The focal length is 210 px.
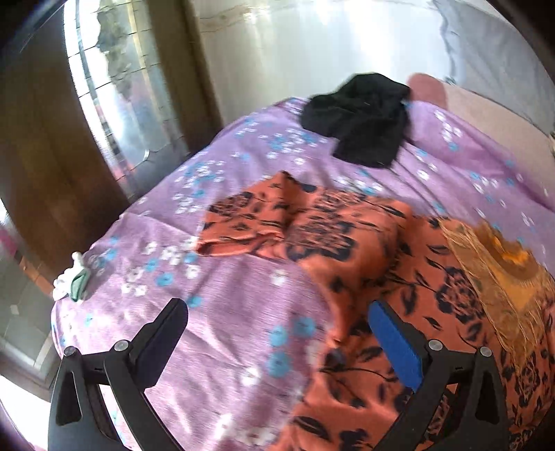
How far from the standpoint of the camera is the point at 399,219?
0.640ft

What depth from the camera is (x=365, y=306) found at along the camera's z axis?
0.575 ft

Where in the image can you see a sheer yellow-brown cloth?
[503,278]

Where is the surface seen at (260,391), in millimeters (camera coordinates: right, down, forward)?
(-12, 121, 137)

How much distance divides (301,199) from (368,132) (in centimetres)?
22.8

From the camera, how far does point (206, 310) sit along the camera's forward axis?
0.646ft

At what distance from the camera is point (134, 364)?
0.054 metres

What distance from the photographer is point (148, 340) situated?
67 millimetres

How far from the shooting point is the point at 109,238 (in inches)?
12.05

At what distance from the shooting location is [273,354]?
0.523 ft

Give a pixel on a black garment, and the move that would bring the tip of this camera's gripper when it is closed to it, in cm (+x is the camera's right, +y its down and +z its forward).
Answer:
[364, 117], offset (17.6, -27.7, 22.1)

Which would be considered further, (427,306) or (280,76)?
(280,76)

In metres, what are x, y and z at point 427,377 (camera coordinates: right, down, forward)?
(0.049, 0.045, 0.045)

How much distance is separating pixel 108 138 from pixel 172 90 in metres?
0.336

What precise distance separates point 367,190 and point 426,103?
0.332 meters

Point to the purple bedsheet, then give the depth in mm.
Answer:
(214, 284), 219 mm

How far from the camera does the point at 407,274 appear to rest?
0.628 feet

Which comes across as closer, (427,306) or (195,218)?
(427,306)

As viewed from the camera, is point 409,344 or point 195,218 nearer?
point 409,344

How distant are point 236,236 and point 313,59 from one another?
0.781 metres
